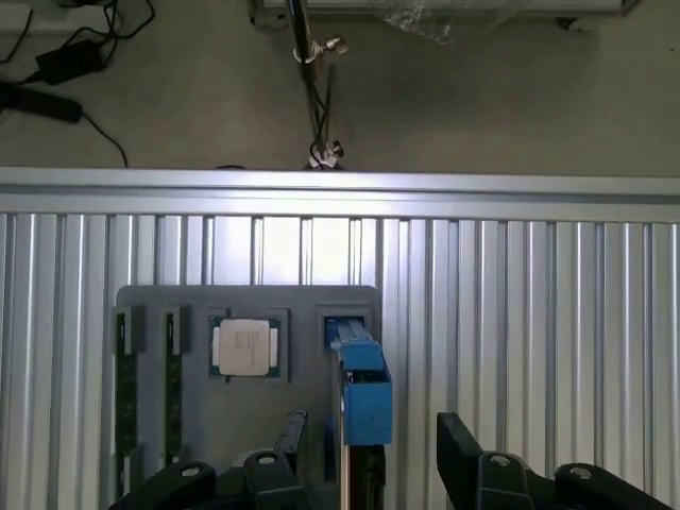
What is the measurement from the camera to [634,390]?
0.34m

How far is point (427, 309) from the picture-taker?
0.34m

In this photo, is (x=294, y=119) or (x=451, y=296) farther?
(x=294, y=119)

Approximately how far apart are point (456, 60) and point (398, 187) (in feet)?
3.45

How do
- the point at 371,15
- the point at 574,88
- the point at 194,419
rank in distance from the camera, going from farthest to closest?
the point at 574,88, the point at 371,15, the point at 194,419

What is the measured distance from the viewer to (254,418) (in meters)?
0.33

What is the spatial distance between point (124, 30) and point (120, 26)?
0.69 inches

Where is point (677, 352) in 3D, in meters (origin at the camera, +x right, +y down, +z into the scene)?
(0.276, 0.075, 0.338)

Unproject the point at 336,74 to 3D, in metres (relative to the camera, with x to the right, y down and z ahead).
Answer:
(-0.009, -0.532, 1.199)

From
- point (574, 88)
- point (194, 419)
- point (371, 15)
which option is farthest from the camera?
point (574, 88)

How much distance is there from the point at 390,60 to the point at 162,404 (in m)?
1.16

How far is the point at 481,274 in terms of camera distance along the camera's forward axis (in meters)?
0.34

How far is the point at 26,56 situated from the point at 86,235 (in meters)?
1.22

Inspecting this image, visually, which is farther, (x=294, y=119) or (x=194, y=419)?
(x=294, y=119)

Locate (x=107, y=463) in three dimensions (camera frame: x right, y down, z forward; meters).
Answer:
(-0.183, 0.162, 0.328)

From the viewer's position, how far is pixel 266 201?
0.34 m

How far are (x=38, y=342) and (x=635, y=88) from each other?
5.014 feet

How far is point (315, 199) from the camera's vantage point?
34.0cm

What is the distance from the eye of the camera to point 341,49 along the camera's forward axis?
430 mm

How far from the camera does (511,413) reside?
33.3 centimetres

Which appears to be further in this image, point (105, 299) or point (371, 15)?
point (371, 15)

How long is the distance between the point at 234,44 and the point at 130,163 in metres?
0.46

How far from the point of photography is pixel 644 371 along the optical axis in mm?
336
